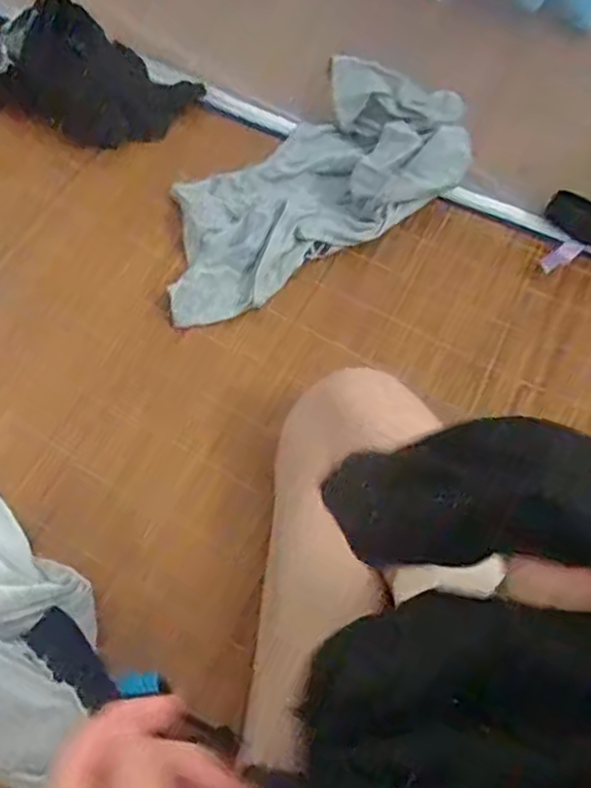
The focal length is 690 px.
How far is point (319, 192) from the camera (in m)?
0.73
